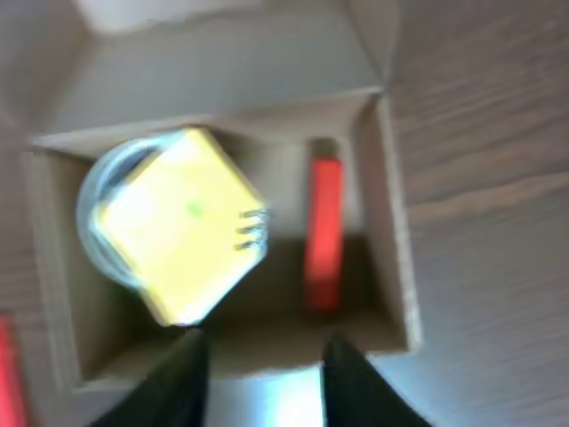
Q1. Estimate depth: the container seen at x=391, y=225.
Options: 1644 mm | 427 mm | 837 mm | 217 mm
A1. 217 mm

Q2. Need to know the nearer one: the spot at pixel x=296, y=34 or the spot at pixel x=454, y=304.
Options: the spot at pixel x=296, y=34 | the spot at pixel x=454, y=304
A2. the spot at pixel x=296, y=34

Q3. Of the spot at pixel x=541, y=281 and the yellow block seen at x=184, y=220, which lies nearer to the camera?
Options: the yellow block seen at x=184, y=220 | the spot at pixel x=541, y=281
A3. the yellow block seen at x=184, y=220

